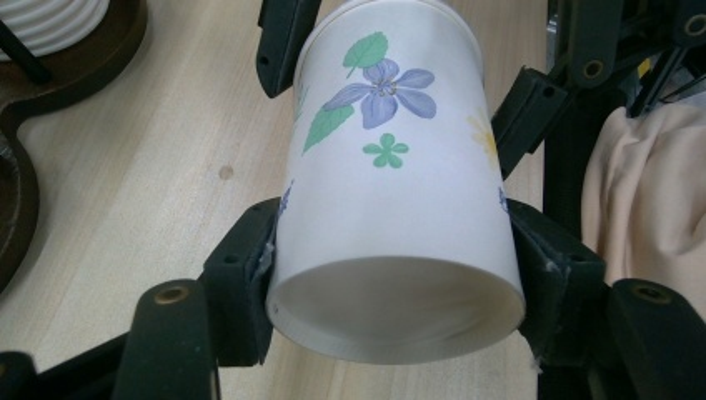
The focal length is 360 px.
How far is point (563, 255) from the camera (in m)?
0.06
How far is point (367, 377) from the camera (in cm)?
14.2
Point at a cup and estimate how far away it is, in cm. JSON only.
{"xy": [395, 289], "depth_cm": 6.3}
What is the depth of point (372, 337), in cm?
7.9
